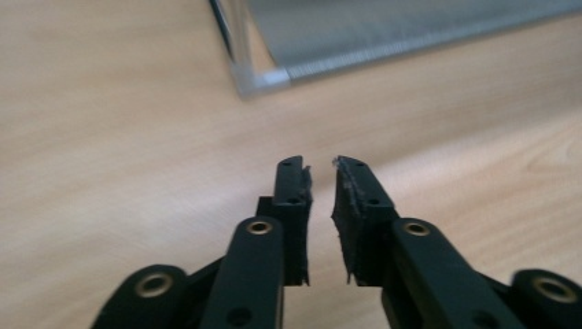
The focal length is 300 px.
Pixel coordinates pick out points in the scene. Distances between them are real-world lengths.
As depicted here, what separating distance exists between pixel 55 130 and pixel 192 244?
0.120m

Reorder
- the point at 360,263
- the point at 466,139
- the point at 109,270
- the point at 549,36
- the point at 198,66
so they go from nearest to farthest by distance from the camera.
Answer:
the point at 360,263, the point at 109,270, the point at 466,139, the point at 198,66, the point at 549,36

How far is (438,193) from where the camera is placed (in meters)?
0.173

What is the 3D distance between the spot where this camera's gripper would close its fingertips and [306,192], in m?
0.026

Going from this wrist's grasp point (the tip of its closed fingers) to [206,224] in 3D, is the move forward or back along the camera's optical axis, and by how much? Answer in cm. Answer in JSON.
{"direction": "forward", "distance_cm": 4.6}

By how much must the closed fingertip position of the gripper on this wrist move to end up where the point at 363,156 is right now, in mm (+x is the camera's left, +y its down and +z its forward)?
(-35, -12, 70)

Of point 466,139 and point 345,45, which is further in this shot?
point 345,45

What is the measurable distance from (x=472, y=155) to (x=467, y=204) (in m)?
0.035

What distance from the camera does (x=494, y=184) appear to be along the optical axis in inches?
6.96

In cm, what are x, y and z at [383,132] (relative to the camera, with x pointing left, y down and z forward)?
(-6.0, -2.1, 19.2)

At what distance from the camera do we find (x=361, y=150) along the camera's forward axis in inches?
7.29

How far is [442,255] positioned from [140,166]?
16.6 centimetres

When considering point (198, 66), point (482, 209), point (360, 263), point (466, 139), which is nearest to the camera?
point (360, 263)

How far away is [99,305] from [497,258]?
0.200 meters

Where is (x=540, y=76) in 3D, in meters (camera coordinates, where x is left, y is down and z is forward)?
(-0.188, -0.067, 0.223)

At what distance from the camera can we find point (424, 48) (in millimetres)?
229

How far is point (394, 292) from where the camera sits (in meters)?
0.072

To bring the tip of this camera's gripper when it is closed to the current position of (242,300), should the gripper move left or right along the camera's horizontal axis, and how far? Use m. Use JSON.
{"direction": "left", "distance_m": 0.018}

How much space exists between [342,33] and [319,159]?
11.8 centimetres

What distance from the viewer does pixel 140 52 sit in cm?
22.3

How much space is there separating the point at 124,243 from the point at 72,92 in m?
0.120

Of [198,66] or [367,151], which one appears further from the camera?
[198,66]

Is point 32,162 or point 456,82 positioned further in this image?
point 456,82

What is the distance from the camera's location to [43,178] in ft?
0.557

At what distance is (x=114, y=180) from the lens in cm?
17.0

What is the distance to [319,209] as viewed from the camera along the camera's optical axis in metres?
0.165

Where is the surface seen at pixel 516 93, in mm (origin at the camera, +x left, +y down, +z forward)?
(-163, -51, 213)
